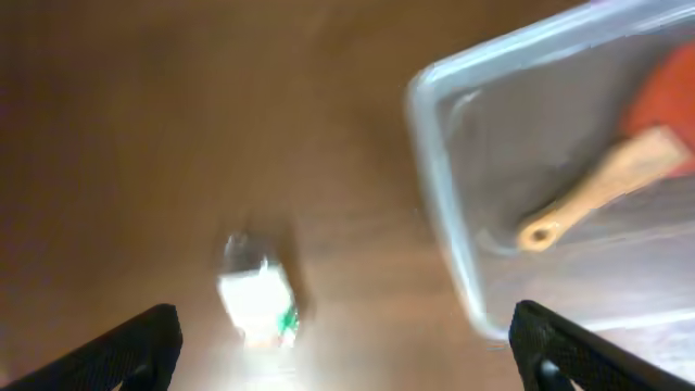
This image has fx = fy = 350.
What's the offset between my fingertips and the container @ (517, 103), per axis of my own frame? Report lengths in cm. -> right 14.1, up 1.3, forward 22.8
left or right to line up w/ the pale wooden handle? -> right
What's the distance to the pale wooden handle from the camera position? Report lengths in cm. Number only. -> 25.9
